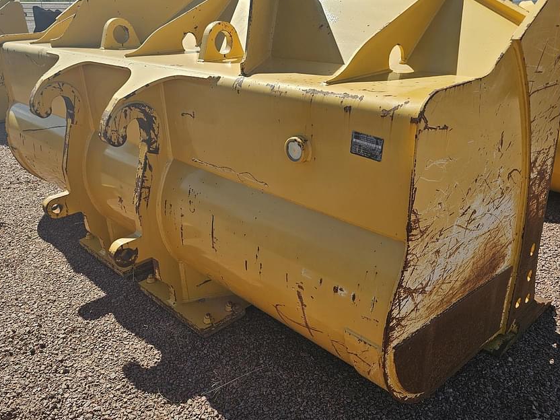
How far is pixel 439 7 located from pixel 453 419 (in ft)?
5.28

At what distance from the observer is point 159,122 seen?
230 centimetres

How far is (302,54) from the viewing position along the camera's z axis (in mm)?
2235

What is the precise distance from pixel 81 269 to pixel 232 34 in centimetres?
178

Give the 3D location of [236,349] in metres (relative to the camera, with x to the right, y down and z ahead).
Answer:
(-0.21, 0.69, 2.41)

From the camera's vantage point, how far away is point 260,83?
180 centimetres

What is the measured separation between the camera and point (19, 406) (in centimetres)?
208

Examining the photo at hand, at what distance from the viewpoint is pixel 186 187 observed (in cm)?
228

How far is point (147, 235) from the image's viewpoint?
2.38m

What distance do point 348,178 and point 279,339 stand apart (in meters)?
1.16

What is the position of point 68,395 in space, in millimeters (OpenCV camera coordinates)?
(-933, 820, 2142)

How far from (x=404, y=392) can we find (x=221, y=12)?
2.24 metres

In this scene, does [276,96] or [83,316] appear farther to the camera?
[83,316]

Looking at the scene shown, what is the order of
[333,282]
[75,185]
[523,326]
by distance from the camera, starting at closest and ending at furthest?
[333,282], [523,326], [75,185]

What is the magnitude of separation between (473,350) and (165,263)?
59.8 inches

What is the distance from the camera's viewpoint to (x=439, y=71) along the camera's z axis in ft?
5.96

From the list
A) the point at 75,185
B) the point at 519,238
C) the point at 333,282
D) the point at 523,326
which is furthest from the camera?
the point at 75,185

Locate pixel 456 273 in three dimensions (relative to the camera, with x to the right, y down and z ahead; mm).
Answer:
(621, 225, 1773)

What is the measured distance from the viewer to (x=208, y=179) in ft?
7.22

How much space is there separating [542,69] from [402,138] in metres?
0.78

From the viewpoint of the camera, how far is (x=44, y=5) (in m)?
30.1

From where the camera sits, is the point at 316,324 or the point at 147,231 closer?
the point at 316,324

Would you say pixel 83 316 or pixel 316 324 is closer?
pixel 316 324
